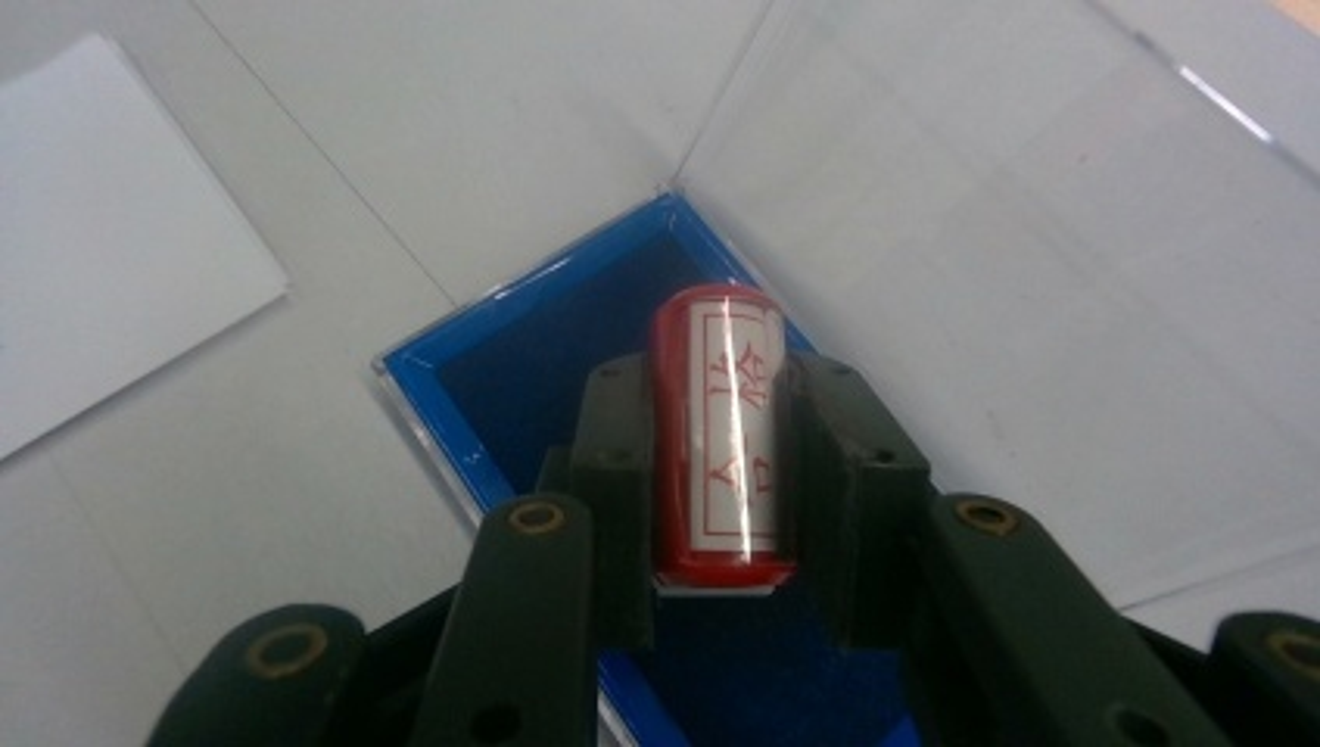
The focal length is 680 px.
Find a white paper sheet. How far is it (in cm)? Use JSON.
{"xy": [138, 266], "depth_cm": 16.8}
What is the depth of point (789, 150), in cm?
20.1
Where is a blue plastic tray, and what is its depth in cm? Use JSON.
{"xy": [745, 680], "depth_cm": 13.2}
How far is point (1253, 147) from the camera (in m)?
0.221
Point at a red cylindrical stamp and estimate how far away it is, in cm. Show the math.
Position in the image: (717, 328)
Edge pixels: (716, 287), (725, 585)
Span in the image = sqrt((725 - 716)**2 + (585 - 287)**2) = 298 px
Physical span ~ 4.1 cm
Distance = focal length * physical span / span in the image = 680 * 4.1 / 298 = 9.4 cm
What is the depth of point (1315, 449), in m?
0.180
